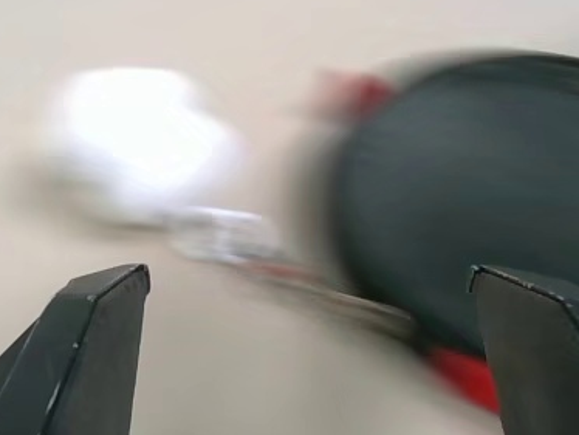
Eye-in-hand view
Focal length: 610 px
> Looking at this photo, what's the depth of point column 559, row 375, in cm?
7.6
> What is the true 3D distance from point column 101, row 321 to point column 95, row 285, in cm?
0.9
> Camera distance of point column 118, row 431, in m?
0.079
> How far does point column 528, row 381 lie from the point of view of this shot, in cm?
8.4
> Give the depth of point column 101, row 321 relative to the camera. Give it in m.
0.074
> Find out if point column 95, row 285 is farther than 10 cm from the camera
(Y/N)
N
